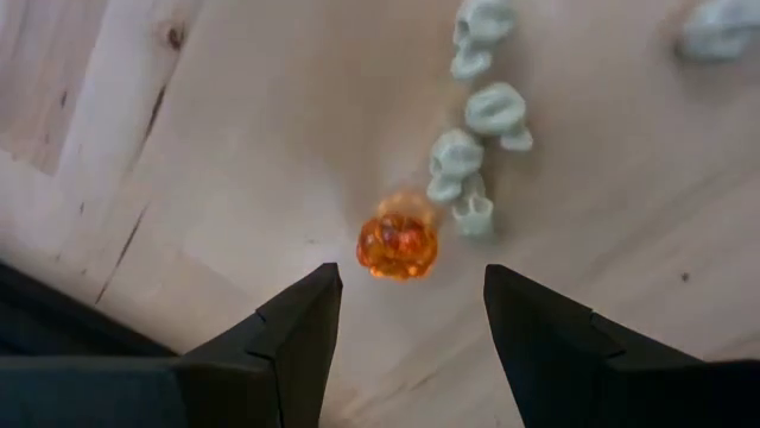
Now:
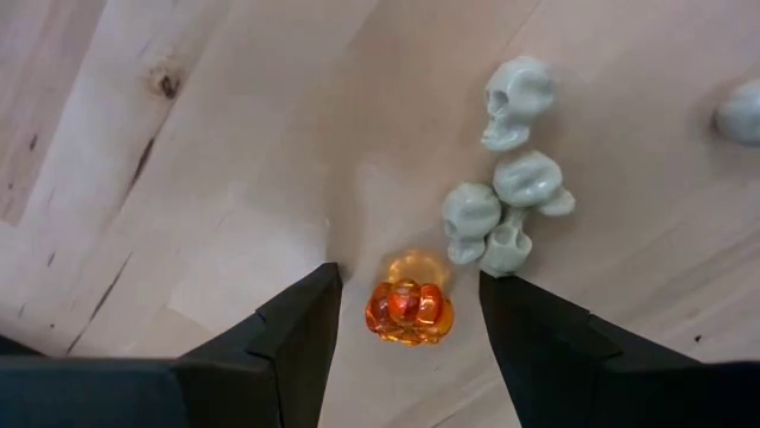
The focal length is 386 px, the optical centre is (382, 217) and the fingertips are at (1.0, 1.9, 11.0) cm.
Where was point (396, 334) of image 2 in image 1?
[385, 268]
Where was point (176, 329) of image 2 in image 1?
[191, 275]
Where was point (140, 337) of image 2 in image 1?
[160, 283]
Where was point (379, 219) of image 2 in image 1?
[371, 158]
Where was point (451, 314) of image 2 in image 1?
[434, 247]
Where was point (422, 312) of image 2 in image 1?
[408, 246]
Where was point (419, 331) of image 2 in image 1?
[407, 264]
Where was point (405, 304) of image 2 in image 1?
[392, 239]
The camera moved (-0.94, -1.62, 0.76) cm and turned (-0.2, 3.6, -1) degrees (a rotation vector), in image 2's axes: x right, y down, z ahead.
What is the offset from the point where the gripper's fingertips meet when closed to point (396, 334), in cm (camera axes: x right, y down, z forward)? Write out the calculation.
Match in image 1: (385, 268)
Lens distortion: small
Corrected for the turn = (385, 268) rotated by (0.2, -3.6, 1) degrees = (360, 267)
Shift in y = 267 - 334 = -67 px
Pixels from centre = 267 - 217 = 50 px
Depth = (focal length · move down - pixels from centre · move ahead) / shift = (386 · (-1.62) - 50 · 0.76) / (-67) = (-625.32 - 38) / (-67) = -663.32 / (-67) = 9.9 cm
Right of the camera = (x - centre x) · depth / focal length = (396 - 382) · 9.9 / 386 = 0.4 cm
Down from the camera = (y - centre y) · depth / focal length = (334 - 217) · 9.9 / 386 = 3.0 cm
Offset = (right, down, depth) - fingertips = (0.4, 3.0, 9.9) - (1.0, 1.9, 11.0) = (-0.6, 1.1, -1.1) cm
Would the fingertips close on that exact spot? yes
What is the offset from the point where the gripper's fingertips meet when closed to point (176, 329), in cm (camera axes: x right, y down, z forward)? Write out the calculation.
Match in image 1: (191, 275)
Lens distortion: small
Corrected for the turn = (191, 275) rotated by (0.2, -3.6, 1) degrees = (159, 272)
Shift in y = 272 - 329 = -57 px
Pixels from centre = 272 - 217 = 55 px
Depth = (focal length · move down - pixels from centre · move ahead) / shift = (386 · (-1.62) - 55 · 0.76) / (-57) = (-625.32 - 41.8) / (-57) = -667.12 / (-57) = 11.7 cm
Right of the camera = (x - centre x) · depth / focal length = (176 - 382) · 11.7 / 386 = -6.2 cm
Down from the camera = (y - centre y) · depth / focal length = (329 - 217) · 11.7 / 386 = 3.4 cm
Offset = (right, down, depth) - fingertips = (-6.2, 3.4, 11.7) - (1.0, 1.9, 11.0) = (-7.2, 1.5, 0.7) cm
Would the fingertips close on that exact spot? no
